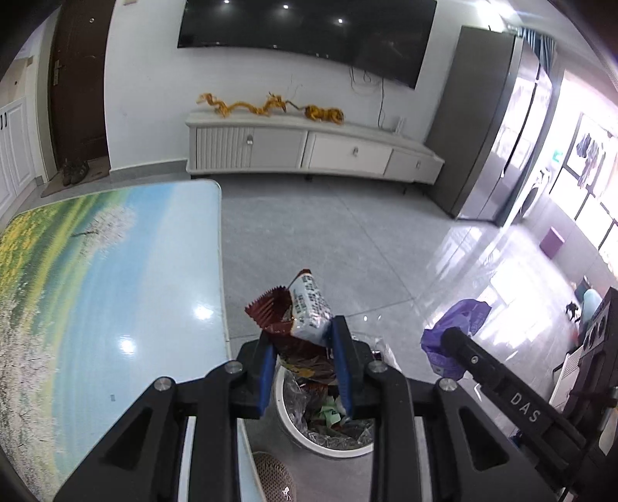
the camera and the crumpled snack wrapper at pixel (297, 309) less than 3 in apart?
Nope
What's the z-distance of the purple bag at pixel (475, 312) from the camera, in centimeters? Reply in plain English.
The purple bag at pixel (475, 312) sits 17.5 cm from the camera.
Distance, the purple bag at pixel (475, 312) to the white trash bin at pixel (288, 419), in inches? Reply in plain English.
In the real scene, the purple bag at pixel (475, 312) and the white trash bin at pixel (288, 419) are separated by 12.2 in, point to point.
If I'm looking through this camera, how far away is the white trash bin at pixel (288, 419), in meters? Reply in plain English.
In this image, the depth of the white trash bin at pixel (288, 419) is roughly 0.317 m.
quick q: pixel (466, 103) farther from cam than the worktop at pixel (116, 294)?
Yep
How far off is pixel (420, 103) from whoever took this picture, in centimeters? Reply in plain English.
Measured from the camera, pixel (420, 103) is 144.4 cm away.
